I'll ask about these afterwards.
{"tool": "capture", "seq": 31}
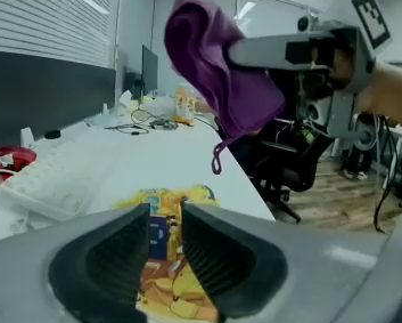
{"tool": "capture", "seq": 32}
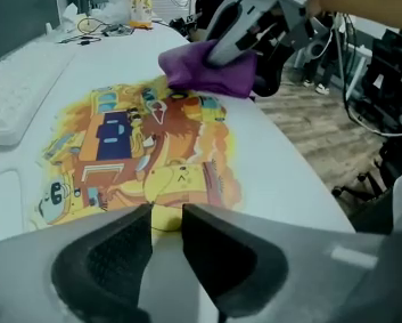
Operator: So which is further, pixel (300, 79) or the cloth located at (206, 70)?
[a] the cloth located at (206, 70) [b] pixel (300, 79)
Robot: [b]
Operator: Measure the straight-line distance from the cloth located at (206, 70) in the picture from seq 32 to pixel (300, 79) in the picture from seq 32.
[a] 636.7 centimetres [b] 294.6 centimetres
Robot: [b]
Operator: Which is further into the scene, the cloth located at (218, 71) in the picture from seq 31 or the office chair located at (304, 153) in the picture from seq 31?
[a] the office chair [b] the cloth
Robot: [a]
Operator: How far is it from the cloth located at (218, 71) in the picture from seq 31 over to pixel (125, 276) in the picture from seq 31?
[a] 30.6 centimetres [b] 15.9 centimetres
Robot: [b]
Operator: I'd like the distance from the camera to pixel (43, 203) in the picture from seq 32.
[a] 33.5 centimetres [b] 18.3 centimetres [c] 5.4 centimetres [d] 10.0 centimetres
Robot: [d]
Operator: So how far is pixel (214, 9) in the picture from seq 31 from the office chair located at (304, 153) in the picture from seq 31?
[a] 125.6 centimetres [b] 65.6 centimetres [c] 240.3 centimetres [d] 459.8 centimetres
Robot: [a]
